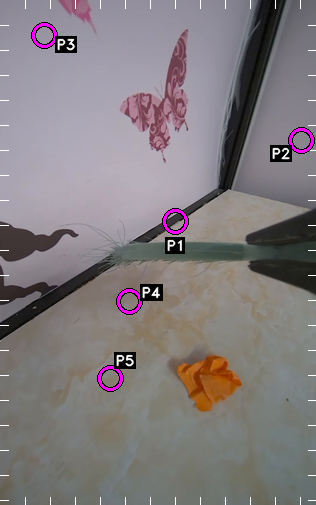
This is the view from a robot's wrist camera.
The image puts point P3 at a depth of 18.3 cm.
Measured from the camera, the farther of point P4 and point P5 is point P4.
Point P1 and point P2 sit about 35.8 cm from each other.
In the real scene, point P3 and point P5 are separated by 33.8 cm, point to point.
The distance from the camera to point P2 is 48.8 cm.
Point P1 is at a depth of 43.0 cm.
